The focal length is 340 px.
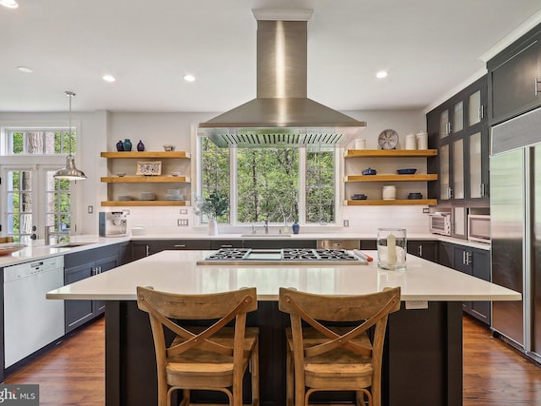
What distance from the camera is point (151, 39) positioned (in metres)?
2.92

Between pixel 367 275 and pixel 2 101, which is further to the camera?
pixel 2 101

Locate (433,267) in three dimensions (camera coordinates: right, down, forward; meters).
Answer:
(1.02, 0.41, 2.13)

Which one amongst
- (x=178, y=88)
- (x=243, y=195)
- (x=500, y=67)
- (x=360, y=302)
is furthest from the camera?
(x=243, y=195)

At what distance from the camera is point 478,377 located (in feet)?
8.21

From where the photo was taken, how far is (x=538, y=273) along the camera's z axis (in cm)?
256

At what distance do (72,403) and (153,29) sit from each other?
277 cm

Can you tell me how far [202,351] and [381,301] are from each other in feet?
2.72

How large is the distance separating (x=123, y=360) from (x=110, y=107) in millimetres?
4110

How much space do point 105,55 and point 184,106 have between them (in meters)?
1.68

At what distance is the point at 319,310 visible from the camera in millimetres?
1320

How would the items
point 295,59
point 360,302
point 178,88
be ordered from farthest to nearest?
point 178,88
point 295,59
point 360,302

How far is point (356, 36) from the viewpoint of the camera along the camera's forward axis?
9.28 ft

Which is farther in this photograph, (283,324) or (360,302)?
(283,324)

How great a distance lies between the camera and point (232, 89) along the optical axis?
13.7ft

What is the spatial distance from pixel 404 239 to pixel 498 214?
163 cm

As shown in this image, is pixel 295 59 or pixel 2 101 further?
pixel 2 101

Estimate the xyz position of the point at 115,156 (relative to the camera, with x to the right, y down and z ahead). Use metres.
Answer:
(-2.21, -0.67, 4.95)

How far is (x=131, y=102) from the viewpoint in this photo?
467 cm

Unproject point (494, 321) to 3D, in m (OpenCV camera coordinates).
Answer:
(2.10, 1.11, 3.16)

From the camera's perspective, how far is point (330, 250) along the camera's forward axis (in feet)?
9.06

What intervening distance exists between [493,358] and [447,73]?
2818 mm

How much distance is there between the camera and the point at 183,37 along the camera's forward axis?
2.89 m
